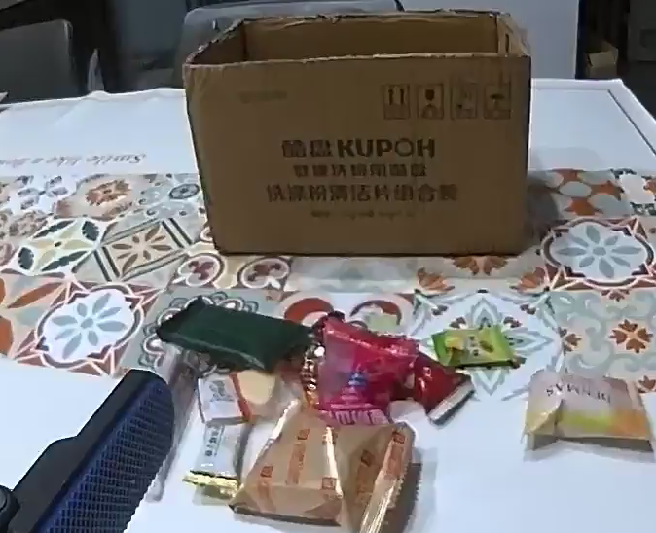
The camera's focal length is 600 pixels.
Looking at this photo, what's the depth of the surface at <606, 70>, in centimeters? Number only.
145.8
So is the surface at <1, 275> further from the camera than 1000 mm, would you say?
No
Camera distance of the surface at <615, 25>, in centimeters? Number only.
317.3
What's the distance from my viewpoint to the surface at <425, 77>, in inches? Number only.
14.0
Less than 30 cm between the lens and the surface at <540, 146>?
No
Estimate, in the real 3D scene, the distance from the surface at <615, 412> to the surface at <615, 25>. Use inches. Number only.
144.2
